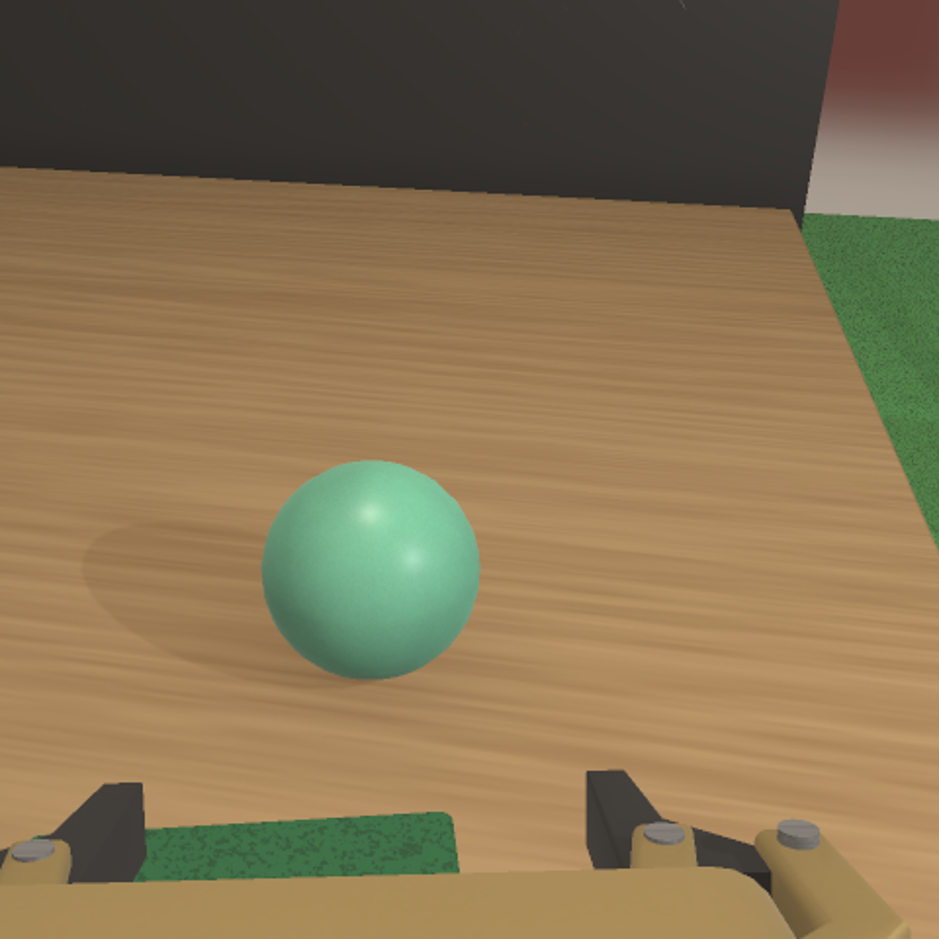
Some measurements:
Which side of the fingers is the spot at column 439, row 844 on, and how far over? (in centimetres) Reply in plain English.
The horizontal offset in the image from the tool tip to the spot at column 439, row 844 is 1.1 cm to the right.
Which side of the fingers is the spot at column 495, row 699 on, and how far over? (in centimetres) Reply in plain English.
The horizontal offset in the image from the tool tip to the spot at column 495, row 699 is 2.9 cm to the right.
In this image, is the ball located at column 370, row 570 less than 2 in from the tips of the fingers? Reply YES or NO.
NO
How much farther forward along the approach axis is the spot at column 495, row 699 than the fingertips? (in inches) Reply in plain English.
The approach depth from the fingertips to the spot at column 495, row 699 is about 6.9 in.
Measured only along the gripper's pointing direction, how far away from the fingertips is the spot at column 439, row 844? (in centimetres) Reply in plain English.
Counting only the direction the gripper points, the spot at column 439, row 844 is ahead of the jaw tips by 8.5 cm.
